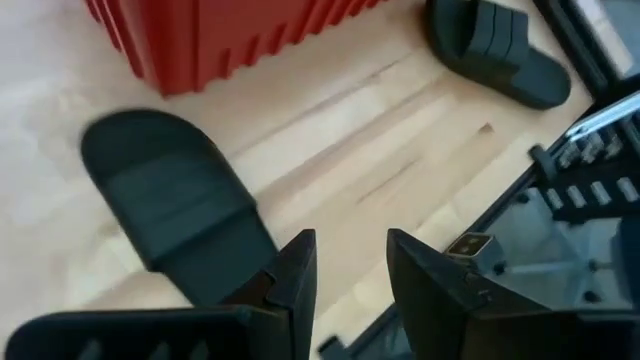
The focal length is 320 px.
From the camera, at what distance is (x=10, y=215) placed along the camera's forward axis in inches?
9.92

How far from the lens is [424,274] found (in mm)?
75

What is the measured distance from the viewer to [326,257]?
33.7 cm

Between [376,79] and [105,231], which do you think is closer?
[105,231]

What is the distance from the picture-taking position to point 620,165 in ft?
1.899

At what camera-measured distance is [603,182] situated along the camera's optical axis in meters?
0.612

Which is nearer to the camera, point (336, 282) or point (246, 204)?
point (246, 204)

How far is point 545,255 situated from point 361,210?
1611mm

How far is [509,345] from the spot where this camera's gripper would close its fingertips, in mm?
65

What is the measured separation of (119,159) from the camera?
0.246 metres

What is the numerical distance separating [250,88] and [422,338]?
316 millimetres

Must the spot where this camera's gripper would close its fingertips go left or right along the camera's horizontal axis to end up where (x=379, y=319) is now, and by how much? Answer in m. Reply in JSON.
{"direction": "right", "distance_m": 0.051}

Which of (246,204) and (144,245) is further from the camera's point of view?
(246,204)

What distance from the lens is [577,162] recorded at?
0.639 metres

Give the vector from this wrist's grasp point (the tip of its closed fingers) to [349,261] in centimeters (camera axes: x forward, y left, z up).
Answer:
(23.6, -1.9, -6.5)

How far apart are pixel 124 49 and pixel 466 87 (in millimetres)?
420

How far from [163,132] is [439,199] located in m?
0.320

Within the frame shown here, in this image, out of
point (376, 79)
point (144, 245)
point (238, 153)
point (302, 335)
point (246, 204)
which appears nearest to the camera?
point (302, 335)

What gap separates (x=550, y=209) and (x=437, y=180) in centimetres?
48.8

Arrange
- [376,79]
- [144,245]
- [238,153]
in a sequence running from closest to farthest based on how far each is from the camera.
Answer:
[144,245], [238,153], [376,79]

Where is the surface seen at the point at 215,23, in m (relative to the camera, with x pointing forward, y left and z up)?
(0.232, 0.077, 0.115)

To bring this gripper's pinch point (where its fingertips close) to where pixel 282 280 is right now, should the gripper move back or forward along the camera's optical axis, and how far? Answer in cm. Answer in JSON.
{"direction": "back", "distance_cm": 4.1}

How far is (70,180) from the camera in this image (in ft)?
0.888

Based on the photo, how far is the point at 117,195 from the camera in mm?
237

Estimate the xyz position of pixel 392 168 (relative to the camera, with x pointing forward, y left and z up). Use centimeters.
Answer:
(39.2, -8.5, 1.8)

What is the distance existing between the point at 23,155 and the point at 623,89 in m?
0.806

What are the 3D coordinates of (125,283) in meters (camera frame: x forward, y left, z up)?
(0.269, 0.165, -0.084)
